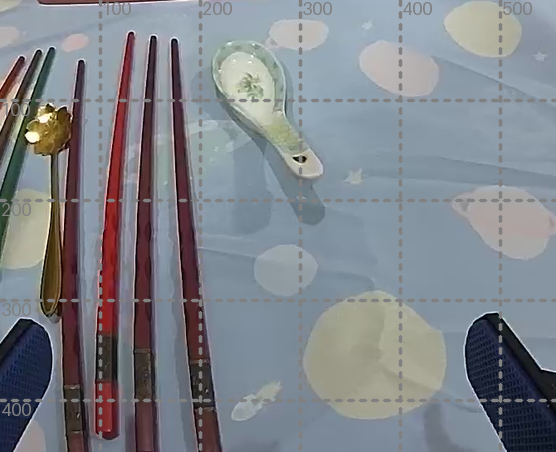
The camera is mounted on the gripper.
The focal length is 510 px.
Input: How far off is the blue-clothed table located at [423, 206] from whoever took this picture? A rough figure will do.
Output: Around 23 centimetres
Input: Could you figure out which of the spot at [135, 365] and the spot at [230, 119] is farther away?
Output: The spot at [230, 119]
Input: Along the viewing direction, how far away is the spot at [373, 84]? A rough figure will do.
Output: Around 27 centimetres
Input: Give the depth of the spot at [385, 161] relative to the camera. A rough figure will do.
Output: Around 24 centimetres
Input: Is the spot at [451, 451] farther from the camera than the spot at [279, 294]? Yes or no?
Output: No
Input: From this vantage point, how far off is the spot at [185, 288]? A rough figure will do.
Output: Around 20 centimetres
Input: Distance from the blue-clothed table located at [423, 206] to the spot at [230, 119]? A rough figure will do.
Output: Around 11 centimetres
